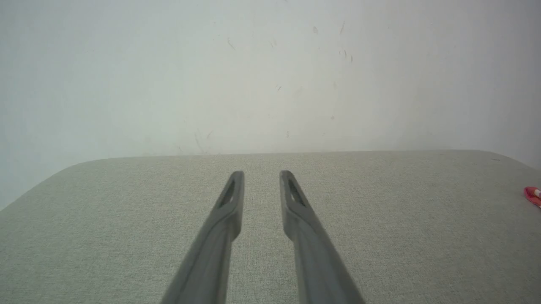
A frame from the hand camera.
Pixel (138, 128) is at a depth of 582 millimetres.
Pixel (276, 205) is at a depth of 291 millimetres.
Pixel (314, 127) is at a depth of 594 millimetres.
